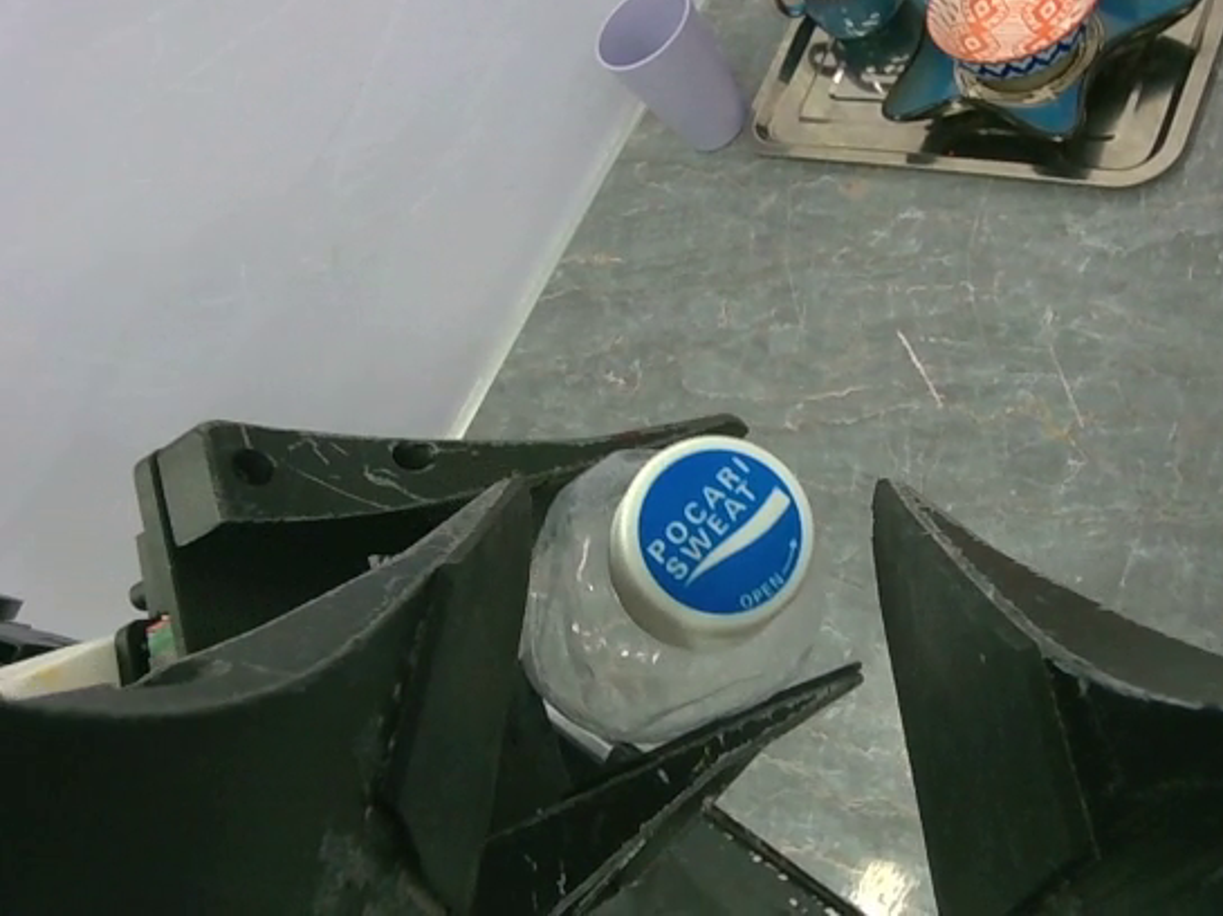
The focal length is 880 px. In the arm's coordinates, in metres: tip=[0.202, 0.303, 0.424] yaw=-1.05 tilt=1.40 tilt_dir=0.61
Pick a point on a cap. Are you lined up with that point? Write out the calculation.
Cap: pixel (710, 546)
Going straight down, the gripper lands at: (702, 501)
Offset right in the picture ≈ 0.009 m
Offset up in the picture ≈ -0.013 m
Picture right, in the arm's axes = (cos(yaw), sin(yaw)) = (cos(-1.05), sin(-1.05)) = (0.498, -0.867)
Picture up, in the arm's axes = (-sin(yaw), cos(yaw)) = (0.867, 0.498)
Move = offset right × picture right + offset up × picture up = 0.009 × (0.498, -0.867) + (-0.013) × (0.867, 0.498) = (-0.007, -0.014) m
New position = tip + move = (0.202, 0.303) + (-0.007, -0.014) = (0.195, 0.289) m
Length of the move = √((-0.007)² + (-0.014)²) = 0.016 m
Lined up (within 0.02 m)? 0.016 < 0.02, so yes
